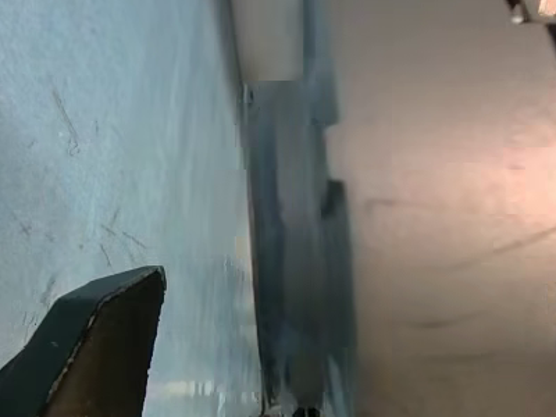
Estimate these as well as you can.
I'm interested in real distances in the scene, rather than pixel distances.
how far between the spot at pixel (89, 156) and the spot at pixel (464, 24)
7.3 inches

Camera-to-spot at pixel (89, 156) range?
9.1 inches

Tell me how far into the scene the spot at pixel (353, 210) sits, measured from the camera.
2.8 inches

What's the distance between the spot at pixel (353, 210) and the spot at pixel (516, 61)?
1.3 inches

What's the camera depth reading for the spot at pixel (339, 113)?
3.0 inches

